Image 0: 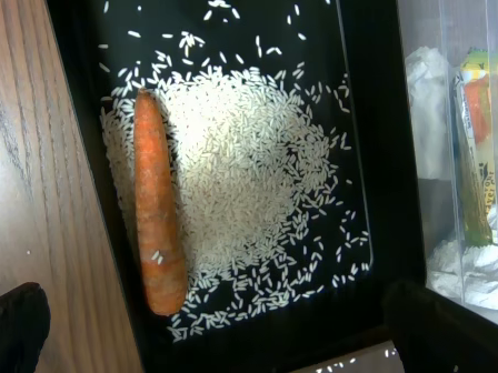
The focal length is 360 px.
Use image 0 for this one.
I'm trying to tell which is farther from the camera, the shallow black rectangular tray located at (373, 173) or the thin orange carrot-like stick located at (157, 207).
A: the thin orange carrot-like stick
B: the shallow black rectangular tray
B
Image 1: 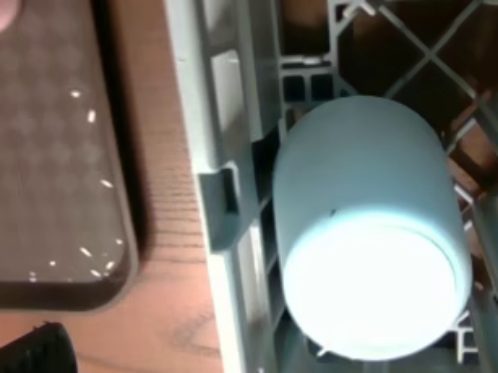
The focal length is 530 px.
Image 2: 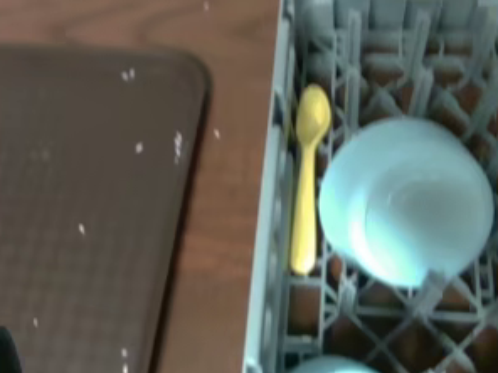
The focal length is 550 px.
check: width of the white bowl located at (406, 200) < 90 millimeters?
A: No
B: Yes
A
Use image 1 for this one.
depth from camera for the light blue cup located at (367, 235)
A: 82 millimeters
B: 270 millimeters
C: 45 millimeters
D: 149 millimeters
D
